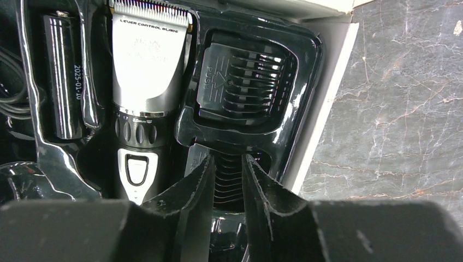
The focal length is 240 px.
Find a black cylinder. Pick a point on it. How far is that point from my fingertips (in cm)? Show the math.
Where the fingertips would meet: at (228, 159), depth ≈ 14.9 cm
Black cylinder: at (61, 24), depth ≈ 10.9 cm
Ahead = object depth − fingertip depth = 10.9 − 14.9 = -4.0 cm
Right of the fingertips ≈ -7.8 cm
Down from the fingertips ≈ -6.7 cm
Straight-line distance = √(ahead² + right² + down²) = √((-4.0)² + (-7.8)² + (-6.7)²) = 11.0 cm
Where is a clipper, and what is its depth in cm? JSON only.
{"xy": [150, 23], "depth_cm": 12.2}
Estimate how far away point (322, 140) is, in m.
0.205
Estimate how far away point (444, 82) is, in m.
0.192
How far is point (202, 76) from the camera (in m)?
0.128
